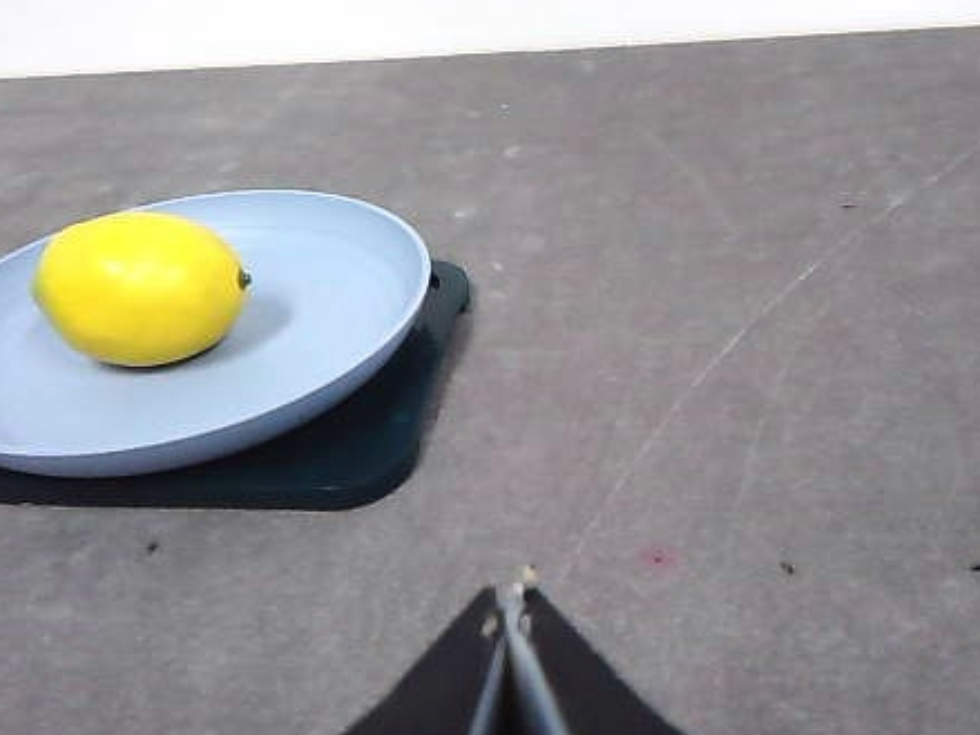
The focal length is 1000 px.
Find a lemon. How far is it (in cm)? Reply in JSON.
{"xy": [137, 287], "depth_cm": 36.0}
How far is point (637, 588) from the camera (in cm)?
29.0
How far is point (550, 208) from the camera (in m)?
0.508
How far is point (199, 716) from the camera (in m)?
0.266
